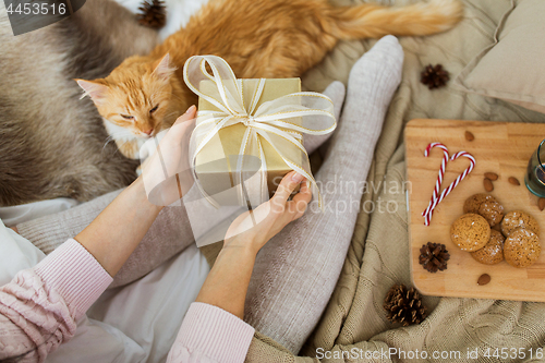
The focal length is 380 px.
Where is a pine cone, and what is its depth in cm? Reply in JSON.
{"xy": [404, 305], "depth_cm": 51.8}
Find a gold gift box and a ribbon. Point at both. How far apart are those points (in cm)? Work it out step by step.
Gold gift box: at (232, 143), depth ≈ 43.6 cm
Ribbon: at (255, 121), depth ≈ 44.1 cm
Gap in the image plane ≈ 3.7 cm
Depth gap = 44.1 - 43.6 = 0.5 cm
Total distance = √(gap in the image plane² + depth gap²) = √(3.7² + 0.5²) = 3.7 cm
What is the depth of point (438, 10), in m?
0.674
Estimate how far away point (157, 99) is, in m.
0.555
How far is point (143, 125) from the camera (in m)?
0.548
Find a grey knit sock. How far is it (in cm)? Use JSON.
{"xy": [331, 230], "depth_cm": 54.7}
